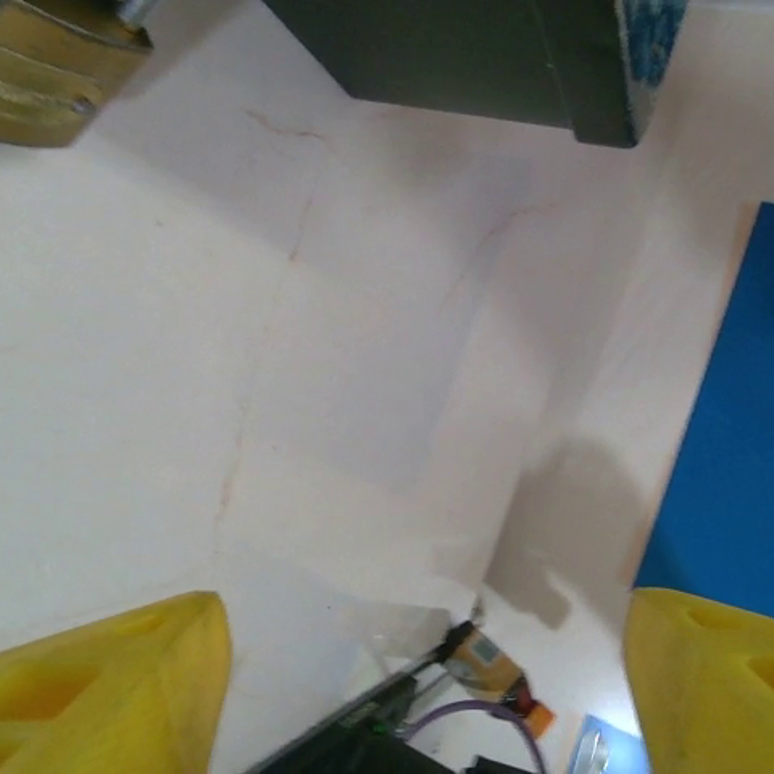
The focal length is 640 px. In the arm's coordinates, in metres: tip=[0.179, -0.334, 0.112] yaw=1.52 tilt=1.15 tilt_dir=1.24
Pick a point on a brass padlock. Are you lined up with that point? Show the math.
Brass padlock: pixel (12, 71)
Going straight down, the gripper lands at: (5, 434)
Error right in the picture ≈ 0.020 m
Error up in the picture ≈ 0.063 m
Picture right, in the arm's axes = (cos(yaw), sin(yaw)) = (cos(1.52), sin(1.52)) = (0.051, 0.999)
Picture up, in the arm's axes = (-sin(yaw), cos(yaw)) = (-0.999, 0.051)
Move = error right × picture right + error up × picture up = 0.020 × (0.051, 0.999) + 0.063 × (-0.999, 0.051) = (-0.062, 0.023) m
Goal = tip + move = (0.179, -0.334) + (-0.062, 0.023) = (0.117, -0.311) m
Distance to move = √((-0.062)² + 0.023²) = 0.066 m
Lined up (within 0.02 m)? 0.066 ≥ 0.02, so no
